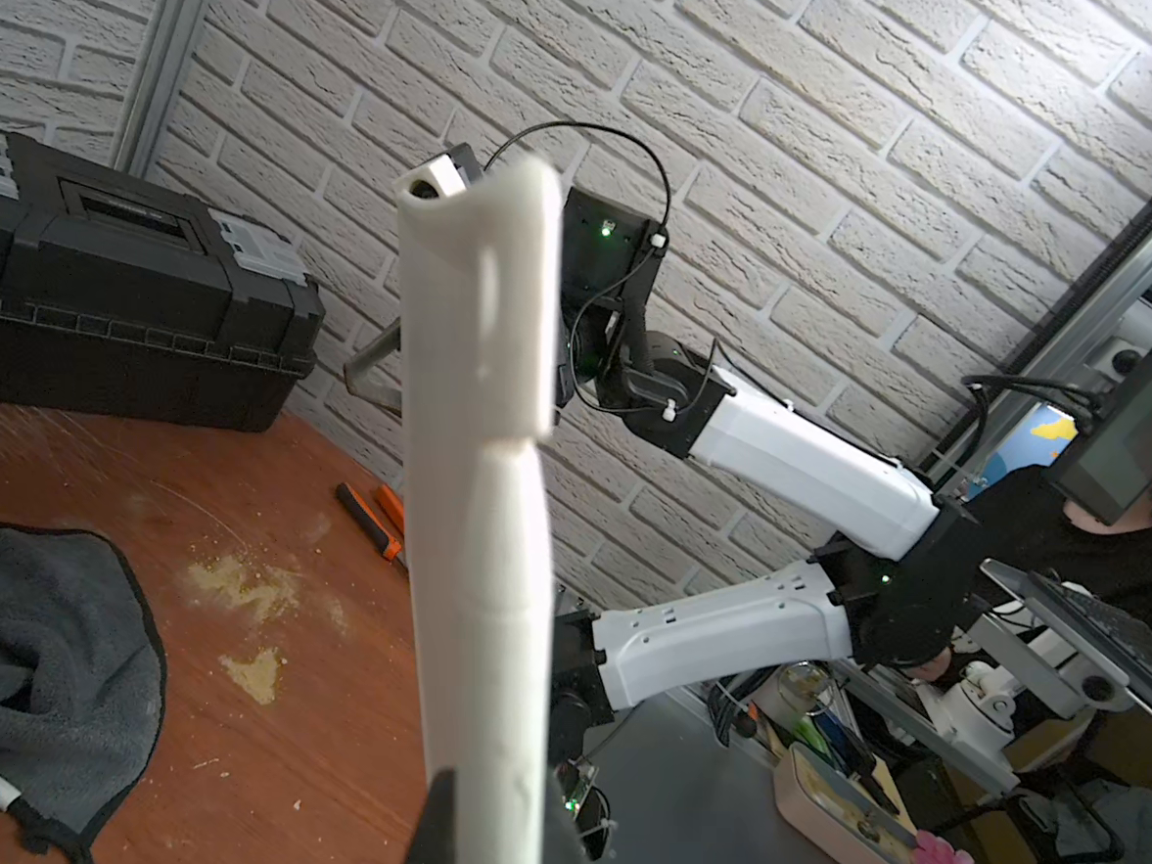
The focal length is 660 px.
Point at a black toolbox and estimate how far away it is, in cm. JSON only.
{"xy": [20, 276], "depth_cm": 53.3}
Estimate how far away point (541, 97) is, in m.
0.722
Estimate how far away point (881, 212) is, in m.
0.669
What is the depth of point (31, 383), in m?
0.598
